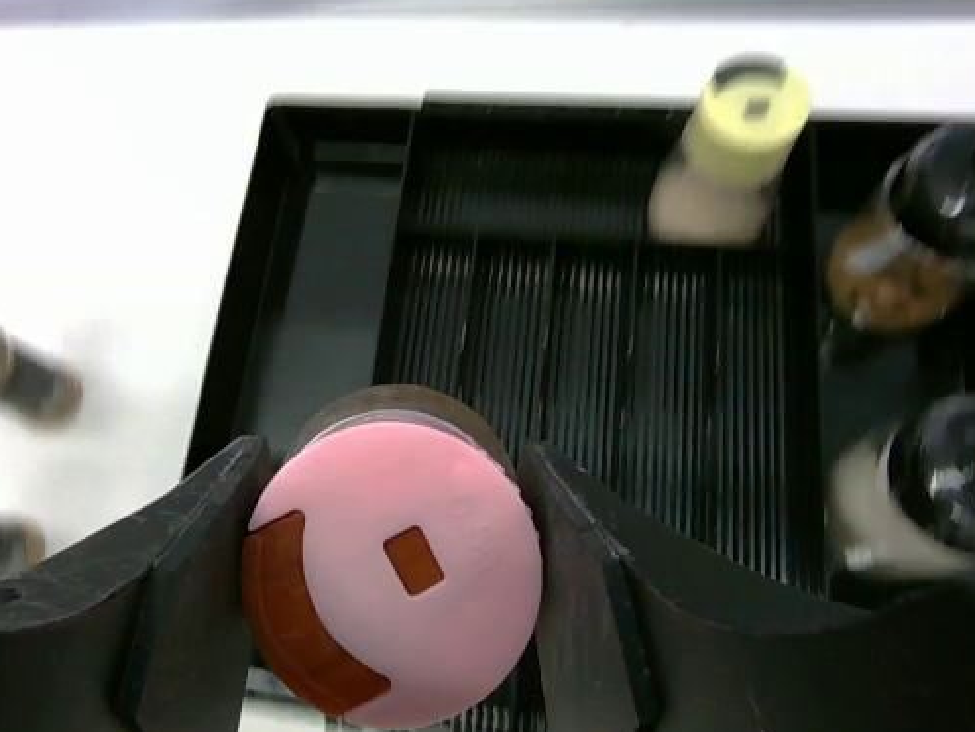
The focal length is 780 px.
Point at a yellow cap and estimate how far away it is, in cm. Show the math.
Position in the image: (749, 115)
Opposite edges: (718, 179), (777, 59)
Span in the image = √((777 − 718)² + (179 − 59)²) = 134 px
Actual span ≈ 5.7 cm
Depth = focal length × actual span ÷ span in the image = 780 × 5.7 ÷ 134 = 33.2 cm
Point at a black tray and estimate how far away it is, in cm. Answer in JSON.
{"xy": [458, 250], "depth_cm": 43.5}
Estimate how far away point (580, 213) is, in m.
0.445
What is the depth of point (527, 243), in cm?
42.2
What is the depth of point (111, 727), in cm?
7.2
